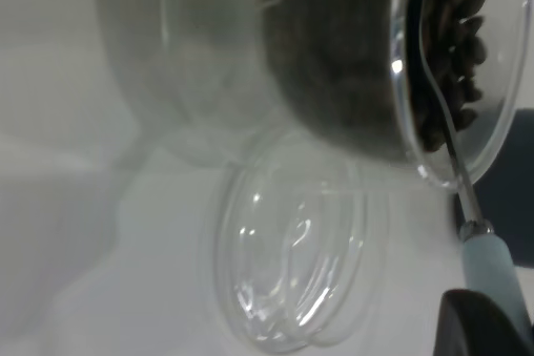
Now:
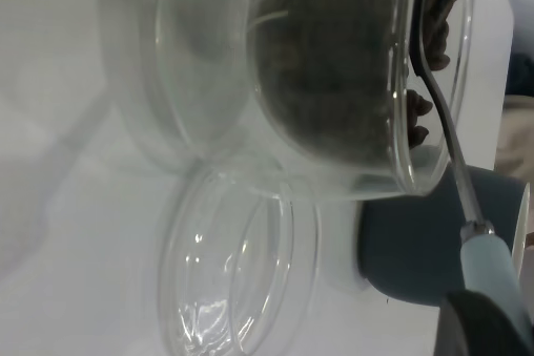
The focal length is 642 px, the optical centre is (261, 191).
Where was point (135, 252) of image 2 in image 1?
[184, 241]
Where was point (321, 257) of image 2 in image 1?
[398, 228]
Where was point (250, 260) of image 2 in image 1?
[314, 238]
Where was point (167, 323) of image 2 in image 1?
[225, 304]
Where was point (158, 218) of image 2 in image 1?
[206, 207]
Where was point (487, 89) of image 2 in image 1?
out of view
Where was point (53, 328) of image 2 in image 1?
[105, 315]
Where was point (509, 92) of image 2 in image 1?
out of view
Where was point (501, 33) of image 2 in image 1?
out of view
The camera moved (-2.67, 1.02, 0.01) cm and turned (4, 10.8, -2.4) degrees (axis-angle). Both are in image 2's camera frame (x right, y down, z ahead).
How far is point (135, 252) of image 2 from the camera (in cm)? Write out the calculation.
Same point in image 1: (184, 241)
Lens distortion: small
Corrected for the turn = (184, 241) rotated by (-4, -10.8, 2.4) degrees = (53, 284)
Shift in x = 53 - 135 = -82 px
Pixels from centre = 53 - 261 = -208 px
Depth = (focal length * move right - pixels from centre * move ahead) / shift = (642 * (-2.67) - (-208) * 0.01) / (-82) = (-1714.14 - (-2.08)) / (-82) = -1712.06 / (-82) = 20.9 cm
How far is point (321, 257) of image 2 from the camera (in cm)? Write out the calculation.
Same point in image 1: (398, 228)
Lens distortion: small
Corrected for the turn = (398, 228) rotated by (-4, -10.8, 2.4) degrees = (273, 275)
Shift in x = 273 - 321 = -48 px
Pixels from centre = 273 - 261 = 12 px
Depth = (focal length * move right - pixels from centre * move ahead) / shift = (642 * (-2.67) - 12 * 0.01) / (-48) = (-1714.14 - 0.12) / (-48) = -1714.26 / (-48) = 35.7 cm
